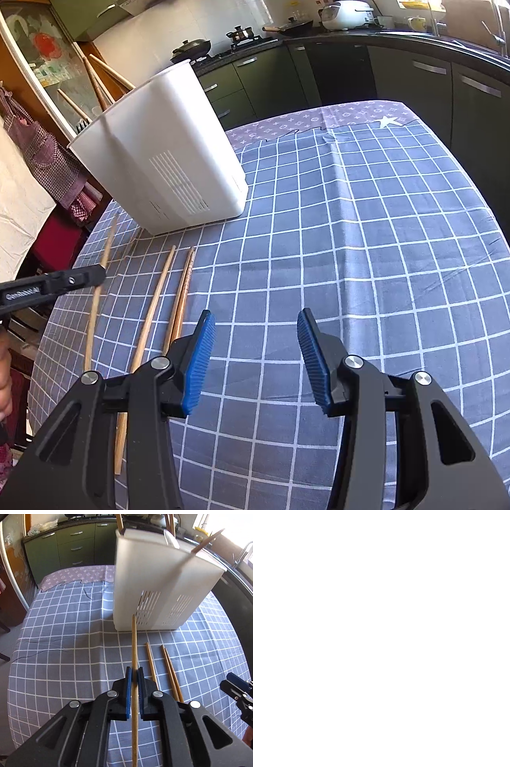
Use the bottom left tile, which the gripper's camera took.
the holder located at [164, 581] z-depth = 12.0 cm
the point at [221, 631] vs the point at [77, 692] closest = the point at [77, 692]
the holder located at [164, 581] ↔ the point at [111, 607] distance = 14.0 cm
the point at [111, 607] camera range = 23.9 cm
